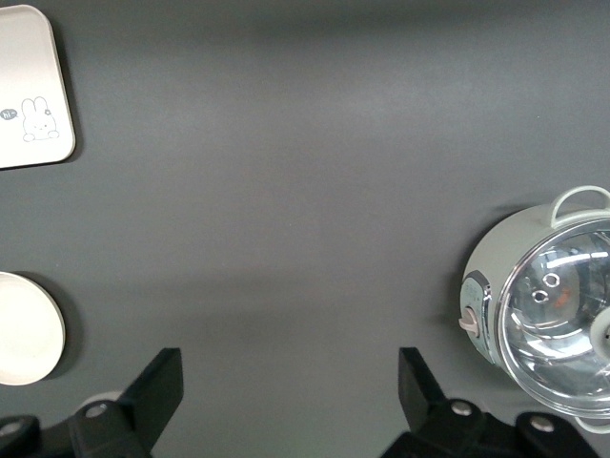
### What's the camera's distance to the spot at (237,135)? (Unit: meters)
Looking through the camera, the spot at (237,135) is about 0.547 m away.

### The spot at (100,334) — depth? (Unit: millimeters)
The spot at (100,334) sits 623 mm from the camera.

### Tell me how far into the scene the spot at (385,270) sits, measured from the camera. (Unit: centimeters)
The spot at (385,270) is at a depth of 56.6 cm.

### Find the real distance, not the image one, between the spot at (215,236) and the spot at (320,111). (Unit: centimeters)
From the spot at (215,236) to the spot at (320,111) it is 24.7 cm.

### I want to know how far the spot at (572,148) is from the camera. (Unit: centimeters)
From the lens, the spot at (572,148) is about 51.5 cm away.

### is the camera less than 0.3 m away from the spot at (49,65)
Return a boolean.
false

